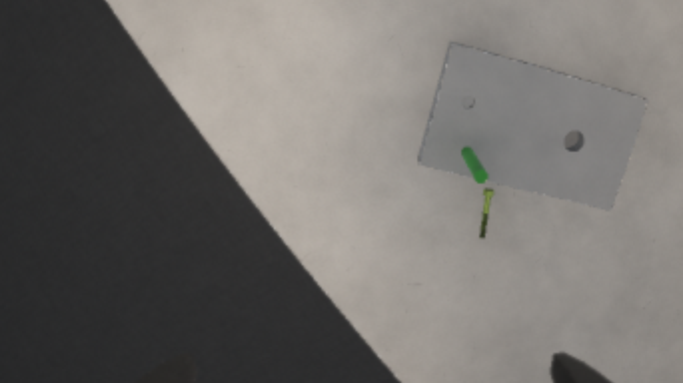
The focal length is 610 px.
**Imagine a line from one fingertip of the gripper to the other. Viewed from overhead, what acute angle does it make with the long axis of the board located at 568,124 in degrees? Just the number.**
14

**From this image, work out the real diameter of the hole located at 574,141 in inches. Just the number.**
0.5

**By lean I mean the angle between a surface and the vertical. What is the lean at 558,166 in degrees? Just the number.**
90

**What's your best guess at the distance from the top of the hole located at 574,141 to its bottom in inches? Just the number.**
0.4

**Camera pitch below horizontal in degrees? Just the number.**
71

